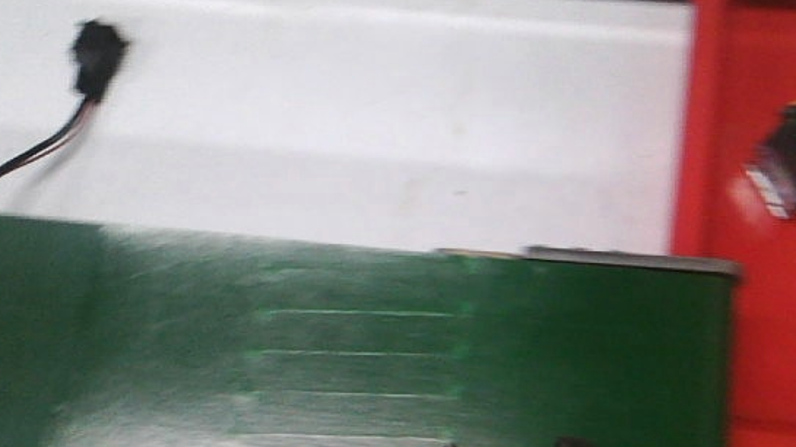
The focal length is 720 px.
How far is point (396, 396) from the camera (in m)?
0.250
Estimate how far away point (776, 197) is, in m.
0.328
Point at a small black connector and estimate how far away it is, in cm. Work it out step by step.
Position in the image: (100, 47)
Edge pixels: (78, 89), (110, 25)
Span in pixels = √((110 - 78)² + (89 - 25)²) = 72 px
Real span ≈ 3.7 cm
Distance from the camera = focal length × real span / span in pixels = 720 × 3.7 / 72 = 37.0 cm
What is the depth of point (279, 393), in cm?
25.3
